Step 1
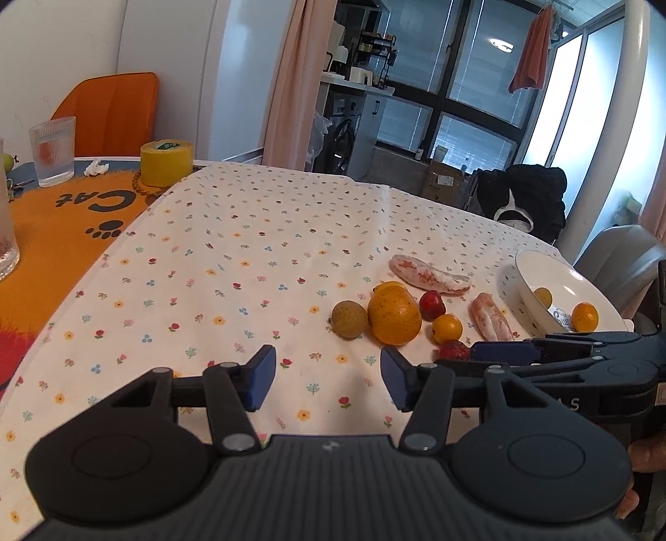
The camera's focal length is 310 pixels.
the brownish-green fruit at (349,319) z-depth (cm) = 22
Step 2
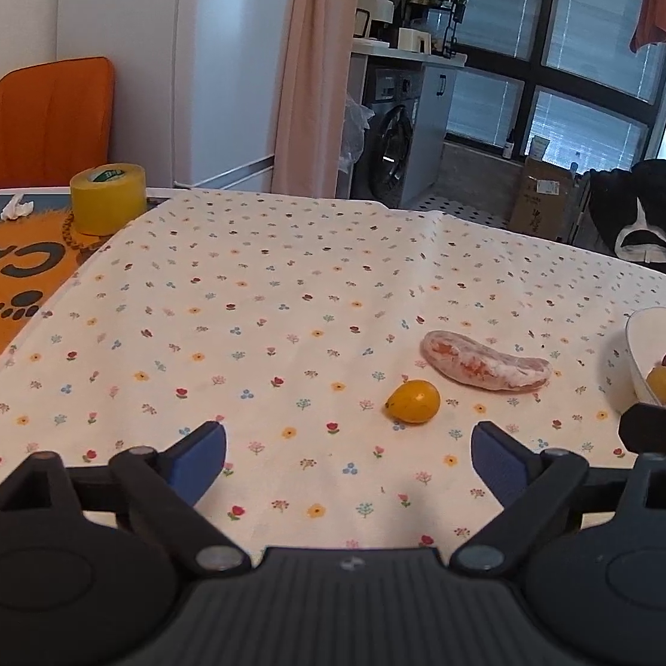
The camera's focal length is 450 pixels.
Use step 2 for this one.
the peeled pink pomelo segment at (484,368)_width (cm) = 3
